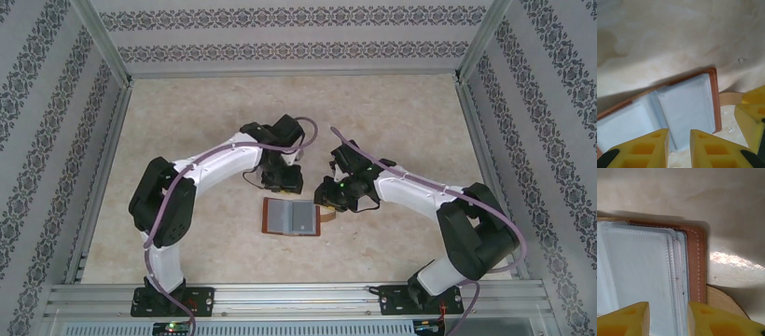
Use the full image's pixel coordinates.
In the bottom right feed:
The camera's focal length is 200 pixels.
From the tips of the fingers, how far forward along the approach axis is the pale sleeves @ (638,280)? The pale sleeves @ (638,280): 2.1 inches.
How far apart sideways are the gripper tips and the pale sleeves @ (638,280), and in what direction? 0.9 inches left, more or less.
